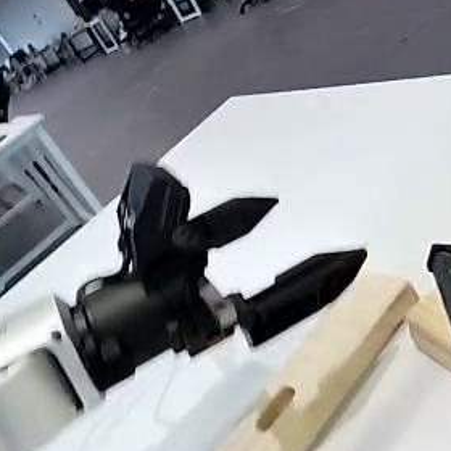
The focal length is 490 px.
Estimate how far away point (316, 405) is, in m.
0.27
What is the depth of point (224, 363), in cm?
35.1
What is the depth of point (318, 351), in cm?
28.9
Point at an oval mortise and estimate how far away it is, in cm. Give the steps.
Location: (271, 413)
Endpoints: (257, 430), (291, 388)
Size in pixels = sqrt((291 - 257)^2 + (430 - 388)^2) = 54 px
Real size ≈ 3.0 cm
Depth = focal length * real size / size in pixels = 490 * 3.0 / 54 = 27.2 cm
